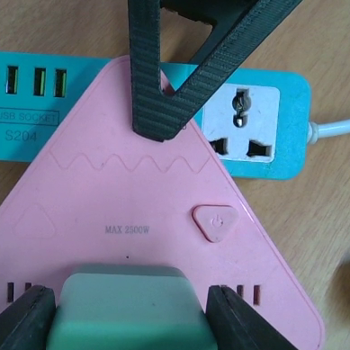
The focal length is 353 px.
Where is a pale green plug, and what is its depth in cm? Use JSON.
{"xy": [128, 327], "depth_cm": 7.8}
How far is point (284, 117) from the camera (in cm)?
15.4
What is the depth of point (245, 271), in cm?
12.6
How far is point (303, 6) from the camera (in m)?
0.23
